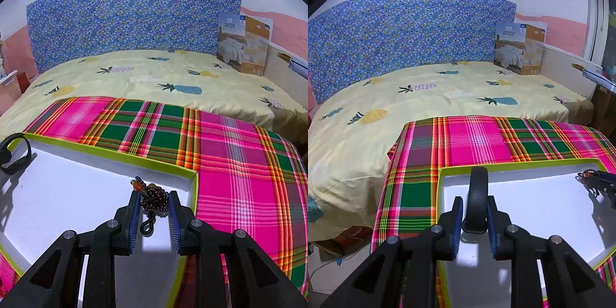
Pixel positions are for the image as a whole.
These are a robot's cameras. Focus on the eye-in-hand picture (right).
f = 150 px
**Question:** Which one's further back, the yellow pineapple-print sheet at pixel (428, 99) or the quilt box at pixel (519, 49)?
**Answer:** the quilt box

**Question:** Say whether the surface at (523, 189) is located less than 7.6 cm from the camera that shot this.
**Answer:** nope

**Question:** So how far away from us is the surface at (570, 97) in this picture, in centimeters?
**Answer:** around 77.6 cm

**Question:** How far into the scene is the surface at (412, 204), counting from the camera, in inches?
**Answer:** around 6.2 in

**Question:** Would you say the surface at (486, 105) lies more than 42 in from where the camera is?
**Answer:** nope

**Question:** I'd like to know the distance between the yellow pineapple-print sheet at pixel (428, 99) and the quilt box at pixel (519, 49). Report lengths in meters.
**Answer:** around 1.020 m

